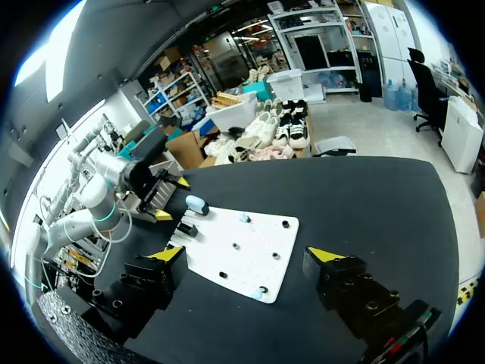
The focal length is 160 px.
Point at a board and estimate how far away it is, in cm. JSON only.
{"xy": [242, 257], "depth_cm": 27.3}
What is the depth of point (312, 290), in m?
0.193
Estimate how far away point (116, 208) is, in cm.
34.9
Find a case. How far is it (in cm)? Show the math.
Position in the image: (196, 205)
Edge pixels: (185, 200), (208, 209)
Size in pixels = √((208 - 185)² + (209 - 200)²) = 25 px
Real size ≈ 5.9 cm
Distance from the camera = focal length · real size / size in pixels = 160 · 5.9 / 25 = 37.8 cm
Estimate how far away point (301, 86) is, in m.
1.078
